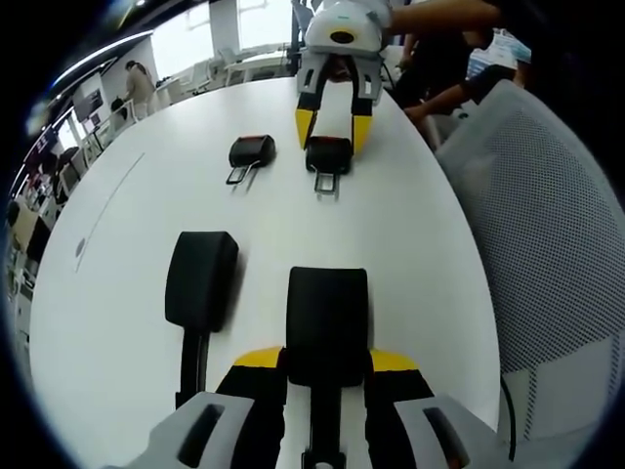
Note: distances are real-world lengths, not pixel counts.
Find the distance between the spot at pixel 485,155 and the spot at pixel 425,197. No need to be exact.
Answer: 11 cm
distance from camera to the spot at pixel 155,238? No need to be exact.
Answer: 18 cm
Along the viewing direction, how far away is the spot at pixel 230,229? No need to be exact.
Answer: 19 cm
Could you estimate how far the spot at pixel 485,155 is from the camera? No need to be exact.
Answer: 18 cm
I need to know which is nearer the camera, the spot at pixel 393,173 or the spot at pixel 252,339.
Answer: the spot at pixel 252,339
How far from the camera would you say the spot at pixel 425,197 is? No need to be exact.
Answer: 21 cm
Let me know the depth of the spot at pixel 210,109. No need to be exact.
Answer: 38 cm
